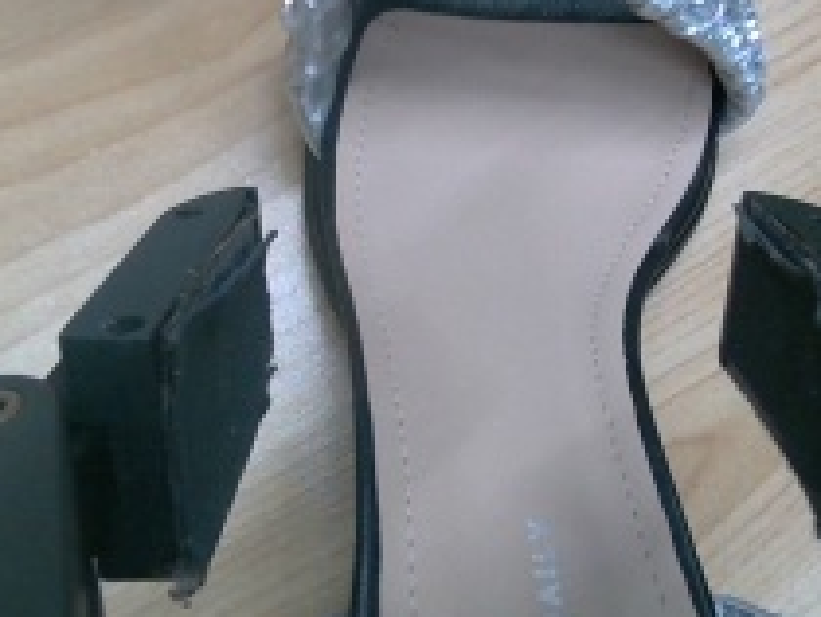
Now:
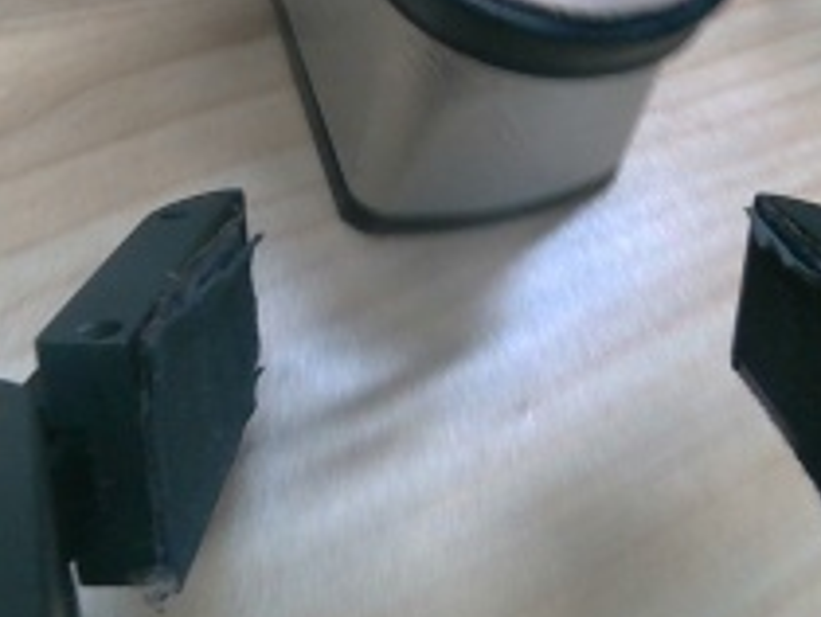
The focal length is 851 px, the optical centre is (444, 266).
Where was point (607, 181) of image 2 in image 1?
hidden
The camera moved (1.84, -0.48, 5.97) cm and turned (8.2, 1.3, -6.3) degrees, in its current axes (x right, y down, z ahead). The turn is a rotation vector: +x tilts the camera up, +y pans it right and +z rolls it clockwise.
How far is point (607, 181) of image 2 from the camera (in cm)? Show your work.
In image 1: hidden, so can't triangulate
Depth by eye ≈ 15.2 cm
